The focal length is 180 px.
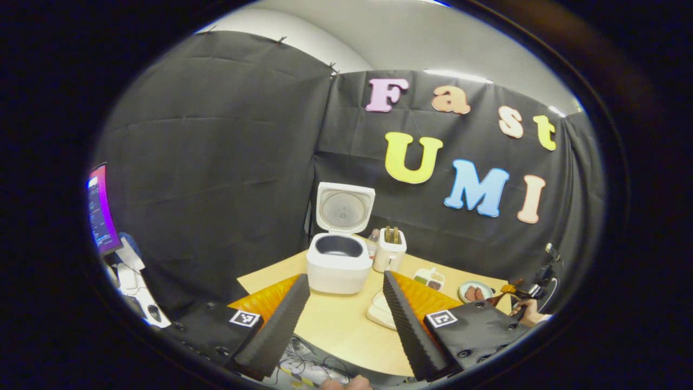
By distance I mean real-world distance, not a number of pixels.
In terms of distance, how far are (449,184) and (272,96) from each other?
1.22m

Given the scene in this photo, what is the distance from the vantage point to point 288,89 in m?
0.89

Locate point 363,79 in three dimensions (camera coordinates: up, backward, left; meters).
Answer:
(1.074, -1.066, -0.125)

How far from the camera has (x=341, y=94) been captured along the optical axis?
1165mm

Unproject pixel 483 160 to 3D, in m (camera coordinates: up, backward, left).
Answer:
(0.244, -0.738, -0.779)

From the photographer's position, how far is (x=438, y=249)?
0.97 m

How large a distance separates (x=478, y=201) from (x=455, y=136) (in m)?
0.45

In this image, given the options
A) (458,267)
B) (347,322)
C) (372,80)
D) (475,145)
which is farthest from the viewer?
(372,80)

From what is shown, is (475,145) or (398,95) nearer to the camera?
(475,145)

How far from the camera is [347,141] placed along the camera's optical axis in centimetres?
117.3

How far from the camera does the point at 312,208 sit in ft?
4.52

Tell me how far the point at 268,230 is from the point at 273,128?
752 mm

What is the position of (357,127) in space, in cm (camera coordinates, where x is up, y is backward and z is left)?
(56.7, -112.8, -6.9)

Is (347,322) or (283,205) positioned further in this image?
(283,205)

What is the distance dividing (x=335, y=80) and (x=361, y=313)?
1756mm

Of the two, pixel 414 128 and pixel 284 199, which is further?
pixel 284 199

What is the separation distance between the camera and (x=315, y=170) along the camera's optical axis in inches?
52.87

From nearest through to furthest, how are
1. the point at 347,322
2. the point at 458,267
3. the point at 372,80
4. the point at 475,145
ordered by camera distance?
the point at 347,322, the point at 475,145, the point at 458,267, the point at 372,80

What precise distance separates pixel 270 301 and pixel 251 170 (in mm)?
959

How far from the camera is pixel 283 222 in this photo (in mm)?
1153

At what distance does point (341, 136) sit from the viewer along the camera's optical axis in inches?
46.85

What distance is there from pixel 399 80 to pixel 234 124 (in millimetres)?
1115

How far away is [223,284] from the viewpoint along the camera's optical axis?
2.545 feet
